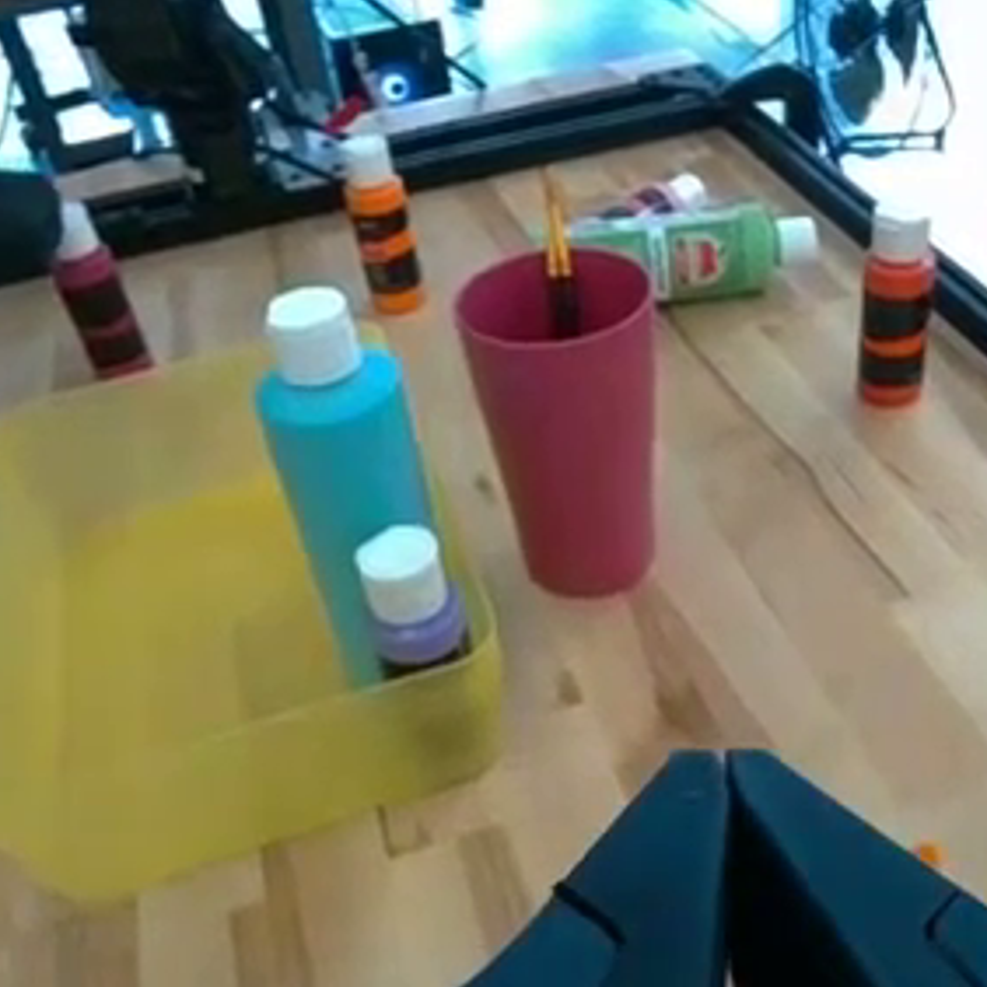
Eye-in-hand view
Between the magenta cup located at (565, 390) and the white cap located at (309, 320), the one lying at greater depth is the magenta cup.
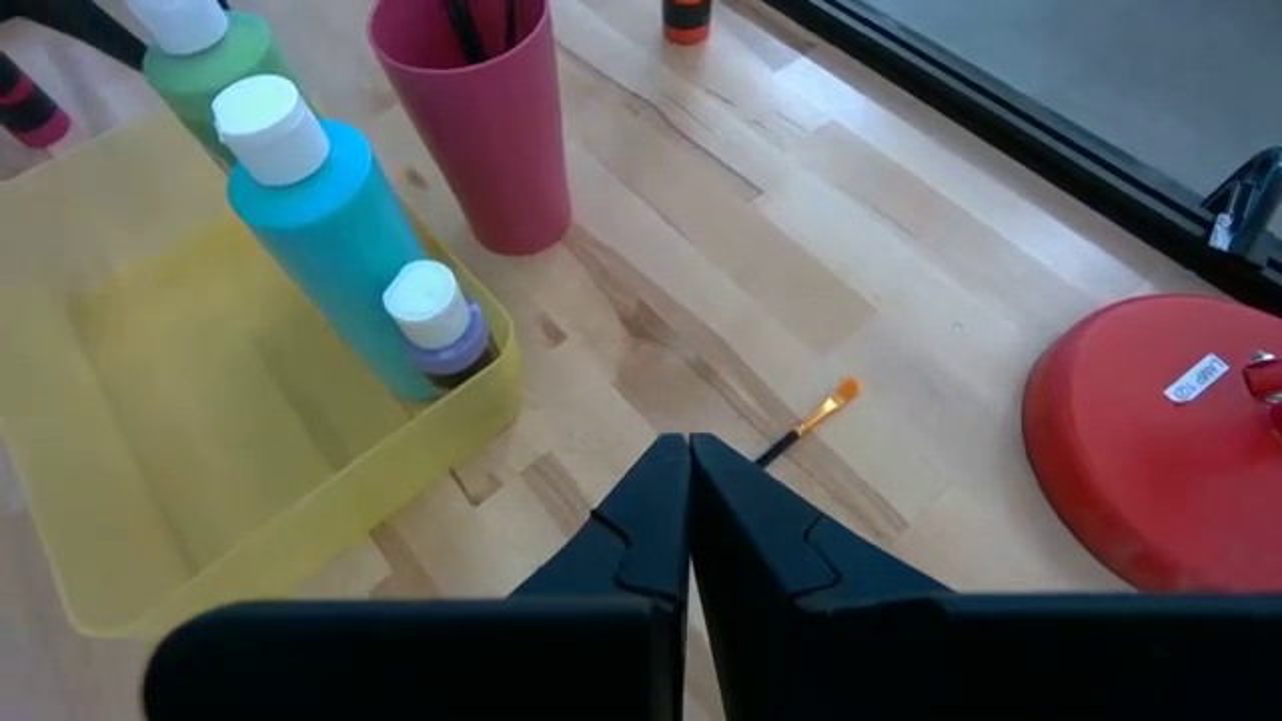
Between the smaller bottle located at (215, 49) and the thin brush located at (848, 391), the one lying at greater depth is the thin brush.
